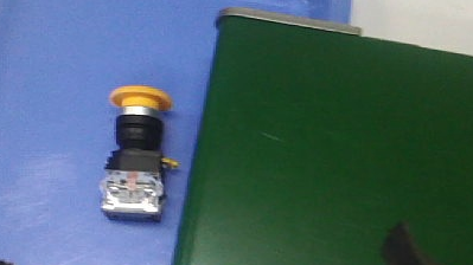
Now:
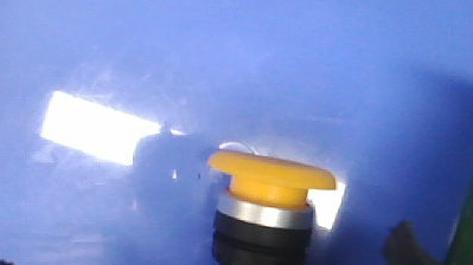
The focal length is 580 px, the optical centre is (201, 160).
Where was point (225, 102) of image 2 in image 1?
[122, 80]
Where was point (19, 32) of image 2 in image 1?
[19, 58]
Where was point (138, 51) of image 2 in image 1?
[77, 61]
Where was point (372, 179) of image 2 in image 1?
[198, 107]
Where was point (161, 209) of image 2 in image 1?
[92, 132]
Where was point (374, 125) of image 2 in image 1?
[195, 83]
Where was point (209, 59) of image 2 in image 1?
[113, 62]
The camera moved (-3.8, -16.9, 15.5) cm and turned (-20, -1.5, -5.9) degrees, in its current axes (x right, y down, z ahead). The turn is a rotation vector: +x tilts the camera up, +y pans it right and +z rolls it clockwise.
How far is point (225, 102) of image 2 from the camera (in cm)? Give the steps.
In image 1: (122, 80)
Lens distortion: small
Without the rotation = (122, 80) rotated by (20, 1.5, 5.9) degrees = (150, -154)
Shift in y = -154 − 102 = -256 px
Pixels from centre = -154 − 160 = -314 px
Depth = (focal length × move down − pixels from centre × move ahead) / shift = (580 × (-16.9) − (-314) × 15.5) / (-256) = (-9802 − (-4867)) / (-256) = -4935 / (-256) = 19.3 cm
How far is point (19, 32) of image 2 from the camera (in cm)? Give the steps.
In image 1: (19, 58)
Lens distortion: small
Without the rotation = (19, 58) rotated by (20, 1.5, 5.9) degrees = (35, -194)
Shift in y = -194 − 32 = -226 px
Pixels from centre = -194 − 160 = -354 px
Depth = (focal length × move down − pixels from centre × move ahead) / shift = (580 × (-16.9) − (-354) × 15.5) / (-226) = (-9802 − (-5487)) / (-226) = -4315 / (-226) = 19.1 cm
